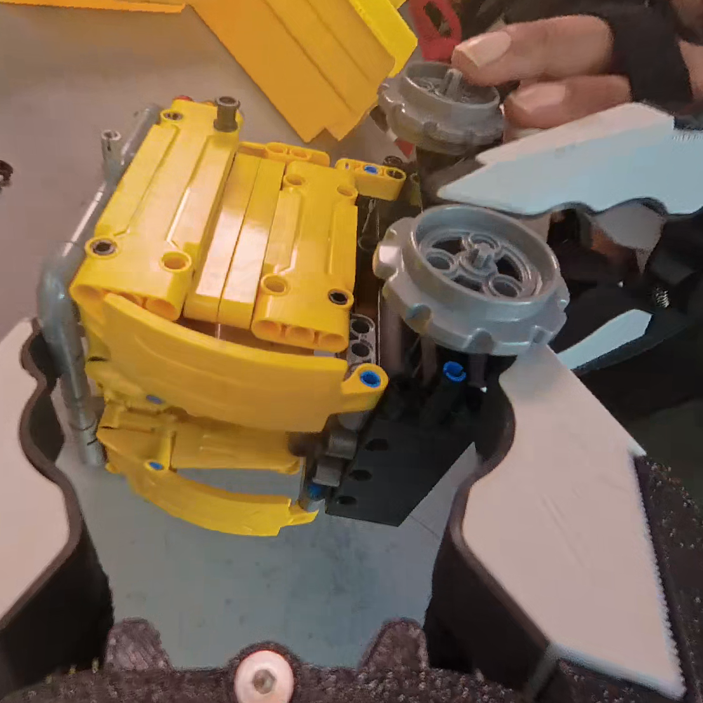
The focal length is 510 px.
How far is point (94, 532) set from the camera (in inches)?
6.15

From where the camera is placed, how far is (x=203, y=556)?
0.606ft

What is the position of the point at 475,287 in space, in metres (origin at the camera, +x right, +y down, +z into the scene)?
(0.023, -0.012, 0.104)

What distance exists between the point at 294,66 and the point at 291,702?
46.9 centimetres

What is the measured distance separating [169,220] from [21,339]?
0.043 m

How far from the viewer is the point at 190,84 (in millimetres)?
356

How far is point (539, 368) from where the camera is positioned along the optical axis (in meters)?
0.113

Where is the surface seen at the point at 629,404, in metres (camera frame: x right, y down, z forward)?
(0.191, 0.038, 0.393)

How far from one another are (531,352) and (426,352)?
23 millimetres

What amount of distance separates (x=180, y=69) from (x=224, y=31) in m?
0.100

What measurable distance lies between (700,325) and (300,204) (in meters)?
0.301

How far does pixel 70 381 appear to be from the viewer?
0.377ft

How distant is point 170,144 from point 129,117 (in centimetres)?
17.8

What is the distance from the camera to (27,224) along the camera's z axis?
0.627ft

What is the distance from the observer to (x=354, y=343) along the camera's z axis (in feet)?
0.385

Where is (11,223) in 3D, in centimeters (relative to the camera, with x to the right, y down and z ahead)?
(-13.5, -5.1, 18.6)

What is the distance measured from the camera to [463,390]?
0.375 feet

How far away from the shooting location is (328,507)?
0.145 meters
